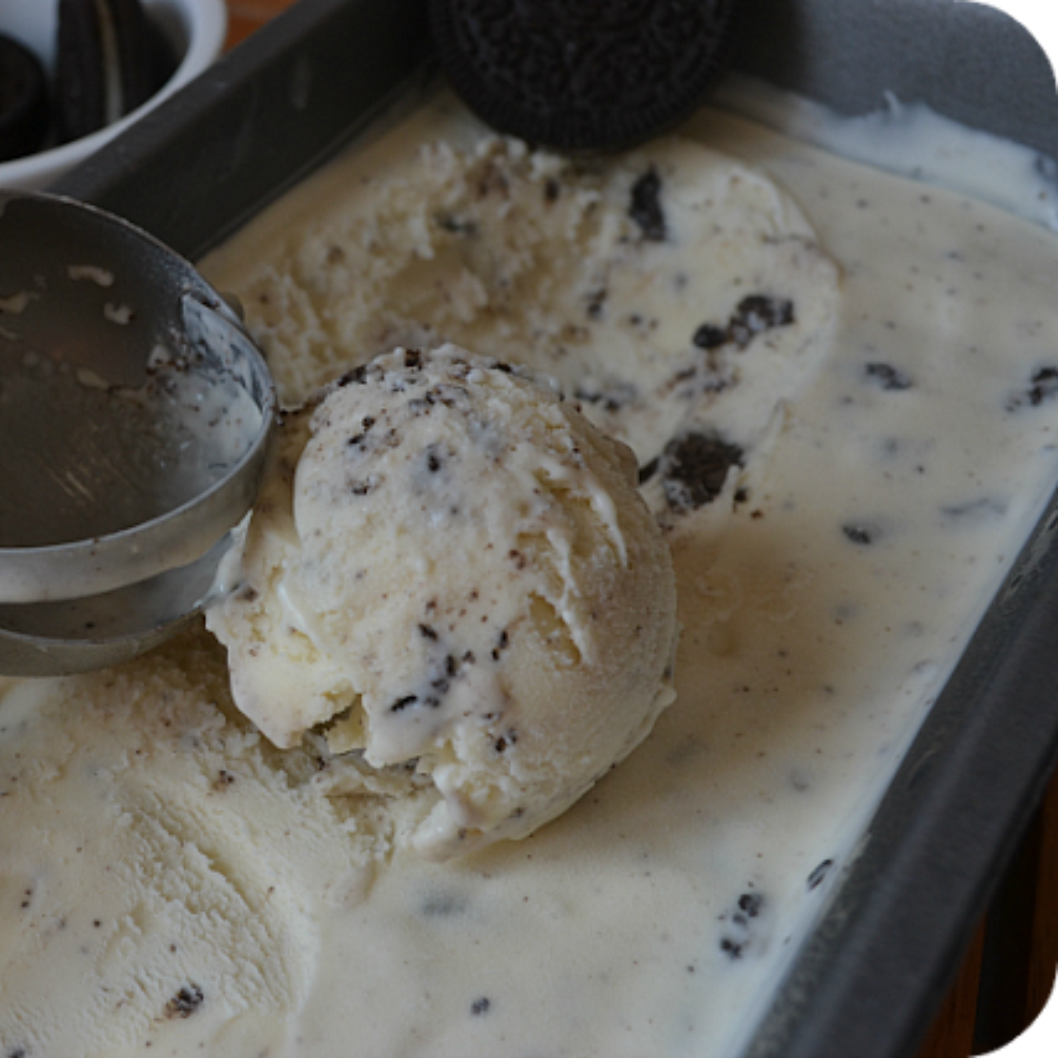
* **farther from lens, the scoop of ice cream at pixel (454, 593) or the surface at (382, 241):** The surface at (382, 241).
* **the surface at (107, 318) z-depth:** 29.7 centimeters.
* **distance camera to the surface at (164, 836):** 27.6 centimeters.
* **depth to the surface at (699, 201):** 34.8 centimeters.
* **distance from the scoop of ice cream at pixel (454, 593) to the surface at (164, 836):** 4.8 centimeters.
